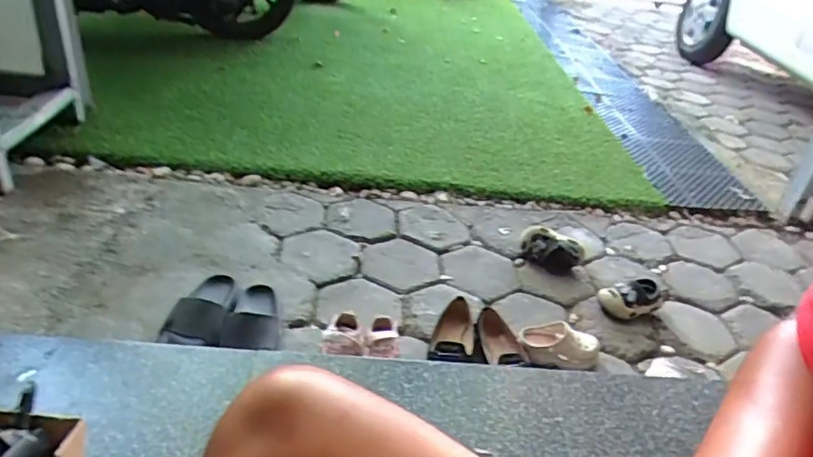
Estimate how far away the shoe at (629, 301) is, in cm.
139.1
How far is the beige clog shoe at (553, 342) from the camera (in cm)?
124.3
